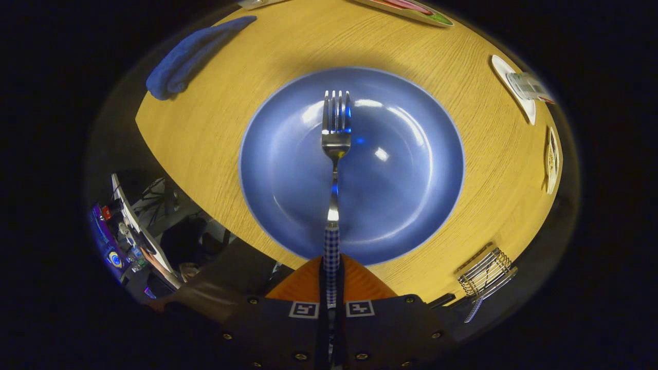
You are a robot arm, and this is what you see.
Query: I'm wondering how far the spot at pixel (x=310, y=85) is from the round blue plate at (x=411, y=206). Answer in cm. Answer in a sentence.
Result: The 3D distance between the round blue plate at (x=411, y=206) and the spot at pixel (x=310, y=85) comes to 16.0 centimetres.
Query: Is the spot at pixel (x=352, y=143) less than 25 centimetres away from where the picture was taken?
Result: yep
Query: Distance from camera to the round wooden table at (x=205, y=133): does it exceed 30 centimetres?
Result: nope
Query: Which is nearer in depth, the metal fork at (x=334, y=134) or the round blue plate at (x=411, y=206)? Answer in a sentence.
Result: Of the metal fork at (x=334, y=134) and the round blue plate at (x=411, y=206), the lower depth value goes to the metal fork.
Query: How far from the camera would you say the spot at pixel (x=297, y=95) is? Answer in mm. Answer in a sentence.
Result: The spot at pixel (x=297, y=95) appears at a camera distance of 115 millimetres.
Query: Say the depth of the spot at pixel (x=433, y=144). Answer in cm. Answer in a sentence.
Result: From the viewpoint of this photo, the spot at pixel (x=433, y=144) is 13.4 centimetres away.
